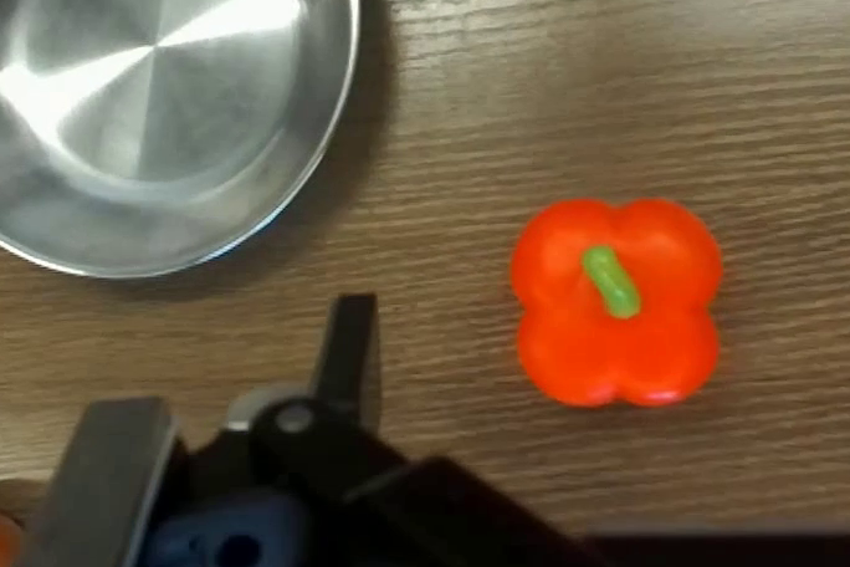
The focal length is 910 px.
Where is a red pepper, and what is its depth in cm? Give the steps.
Location: (613, 265)
Opposite edges: (616, 208), (616, 398)
Size in the image = 398 - 208 = 190 px
True size ≈ 4.2 cm
Distance = focal length · true size / size in the image = 910 · 4.2 / 190 = 20.1 cm
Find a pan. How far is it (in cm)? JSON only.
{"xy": [122, 44], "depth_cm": 27.2}
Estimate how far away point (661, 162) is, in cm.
25.0
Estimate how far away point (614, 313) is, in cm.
19.4
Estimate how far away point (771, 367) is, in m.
0.246
